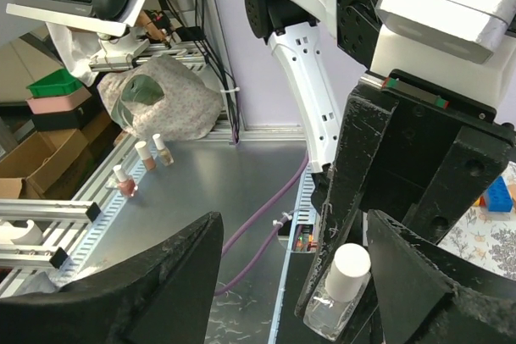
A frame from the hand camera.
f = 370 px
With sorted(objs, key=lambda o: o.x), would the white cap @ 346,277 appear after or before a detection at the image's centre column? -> after
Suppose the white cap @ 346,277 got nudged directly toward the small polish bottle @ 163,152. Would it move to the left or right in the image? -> left
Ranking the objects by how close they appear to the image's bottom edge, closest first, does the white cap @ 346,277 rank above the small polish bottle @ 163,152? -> yes
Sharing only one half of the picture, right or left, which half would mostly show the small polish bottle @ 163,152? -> left
